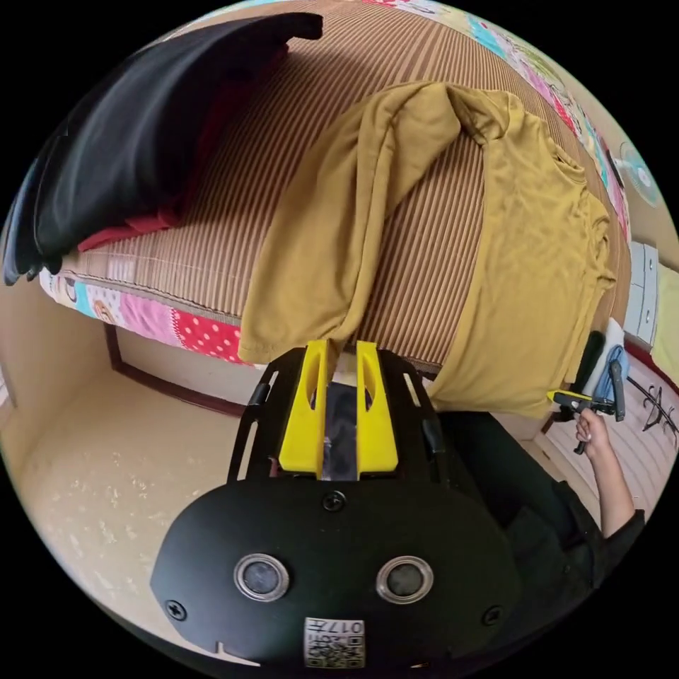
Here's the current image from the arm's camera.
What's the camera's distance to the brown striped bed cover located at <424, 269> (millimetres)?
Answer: About 240 millimetres from the camera.
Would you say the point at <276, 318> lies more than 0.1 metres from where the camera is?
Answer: yes
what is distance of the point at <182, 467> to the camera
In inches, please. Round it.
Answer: I'd say 30 inches.
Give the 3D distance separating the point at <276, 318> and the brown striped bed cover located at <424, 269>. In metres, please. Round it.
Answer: Roughly 0.20 metres in a straight line.
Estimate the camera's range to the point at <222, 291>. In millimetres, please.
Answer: Somewhere near 231 millimetres.
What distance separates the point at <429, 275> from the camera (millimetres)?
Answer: That's 243 millimetres.
